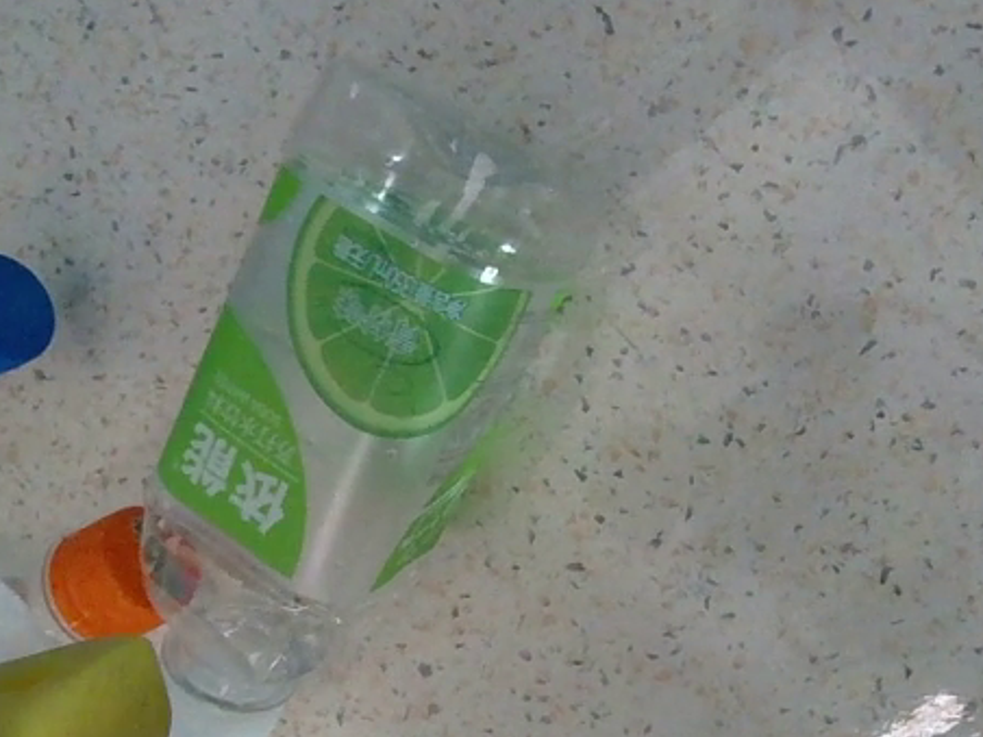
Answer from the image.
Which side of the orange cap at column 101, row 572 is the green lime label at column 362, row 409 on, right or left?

Right.

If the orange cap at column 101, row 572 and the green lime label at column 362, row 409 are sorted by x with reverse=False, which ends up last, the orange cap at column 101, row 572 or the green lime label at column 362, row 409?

The green lime label.

